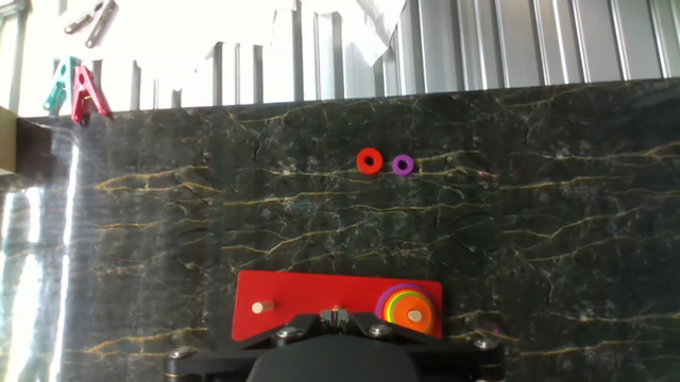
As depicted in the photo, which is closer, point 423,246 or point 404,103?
point 423,246

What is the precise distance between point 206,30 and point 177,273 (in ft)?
0.78

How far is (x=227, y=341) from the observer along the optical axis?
0.42m

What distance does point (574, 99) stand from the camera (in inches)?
18.27

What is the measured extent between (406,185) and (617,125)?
0.688ft

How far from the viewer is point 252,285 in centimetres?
42.0

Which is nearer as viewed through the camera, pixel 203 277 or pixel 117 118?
pixel 203 277

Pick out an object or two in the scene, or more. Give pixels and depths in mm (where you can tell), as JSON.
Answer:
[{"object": "tiny purple ring", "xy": [402, 165]}, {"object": "Hanoi block", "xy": [369, 160], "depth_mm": 453}]

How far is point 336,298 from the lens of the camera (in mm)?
419

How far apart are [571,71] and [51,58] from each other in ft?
1.67

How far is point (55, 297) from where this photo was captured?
0.43 meters

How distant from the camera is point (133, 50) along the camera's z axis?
18.75 inches

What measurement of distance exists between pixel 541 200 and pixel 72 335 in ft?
1.43

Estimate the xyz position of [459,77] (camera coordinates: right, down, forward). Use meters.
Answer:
(0.114, -0.107, 0.471)

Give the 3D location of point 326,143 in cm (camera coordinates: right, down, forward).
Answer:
(-1.6, -4.1, 45.7)

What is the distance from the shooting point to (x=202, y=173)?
45.1cm

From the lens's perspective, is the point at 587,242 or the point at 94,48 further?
the point at 94,48

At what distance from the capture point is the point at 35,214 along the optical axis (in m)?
0.45
